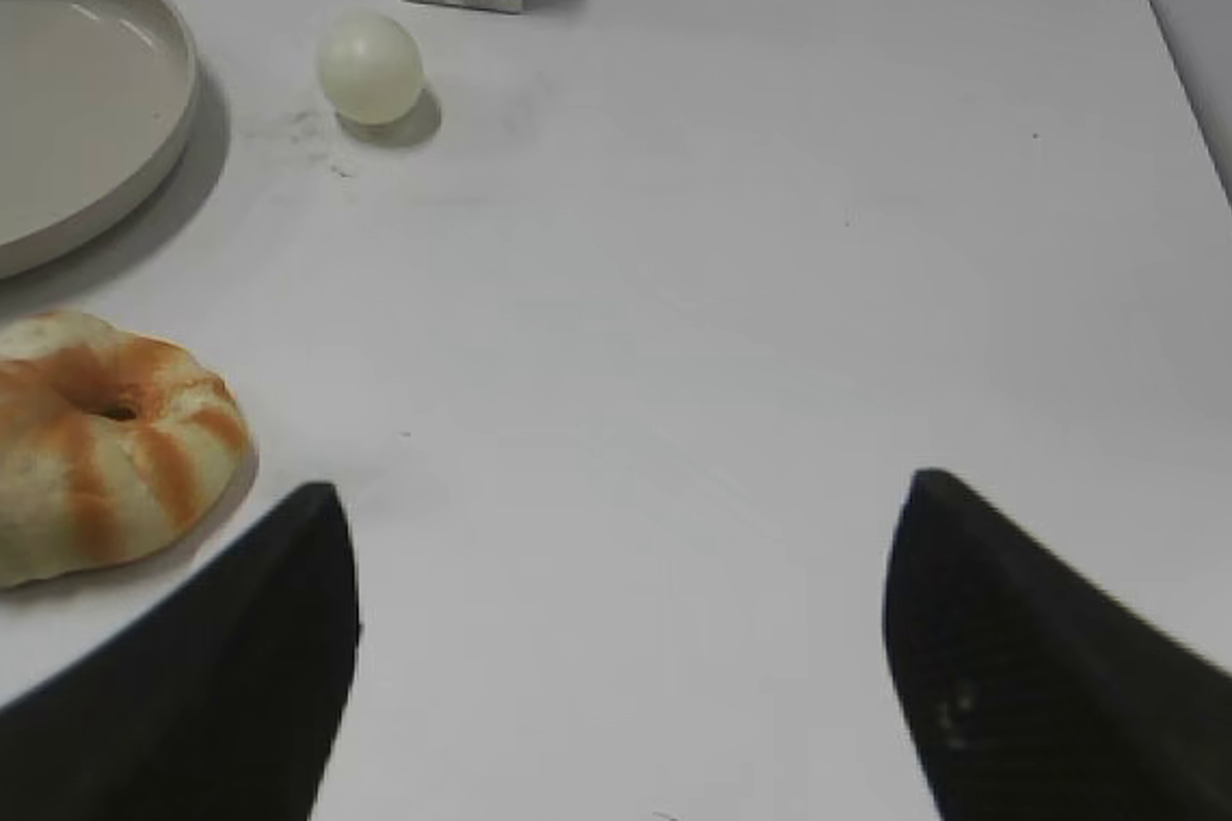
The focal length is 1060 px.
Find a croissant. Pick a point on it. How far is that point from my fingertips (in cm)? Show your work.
Where the fingertips would meet: pixel (630, 565), depth ≈ 12.1 cm
Croissant: pixel (76, 441), depth ≈ 33.3 cm
Ahead = object depth - fingertip depth = 33.3 - 12.1 = 21.2 cm
Right of the fingertips ≈ -17.4 cm
Down from the fingertips ≈ 0.5 cm
Straight-line distance = √(ahead² + right² + down²) = √(21.2² + (-17.4)² + 0.5²) = 27.4 cm
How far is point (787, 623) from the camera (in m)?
0.35
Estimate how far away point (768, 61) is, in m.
0.54
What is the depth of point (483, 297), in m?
0.44
